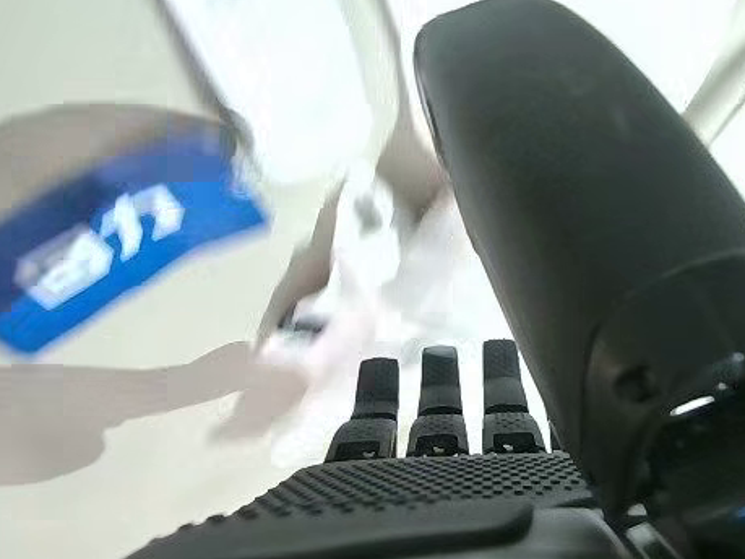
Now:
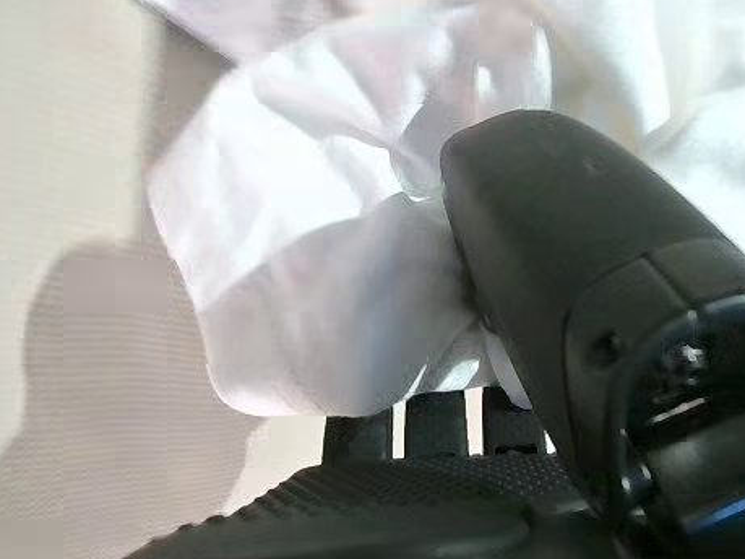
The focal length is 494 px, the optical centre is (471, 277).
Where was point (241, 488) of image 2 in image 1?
out of view
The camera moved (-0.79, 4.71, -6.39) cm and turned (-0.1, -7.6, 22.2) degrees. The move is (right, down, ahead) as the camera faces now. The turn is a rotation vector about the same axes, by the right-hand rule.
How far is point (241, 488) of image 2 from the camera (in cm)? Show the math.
In image 1: out of view, so can't triangulate
Depth ≈ 34.2 cm
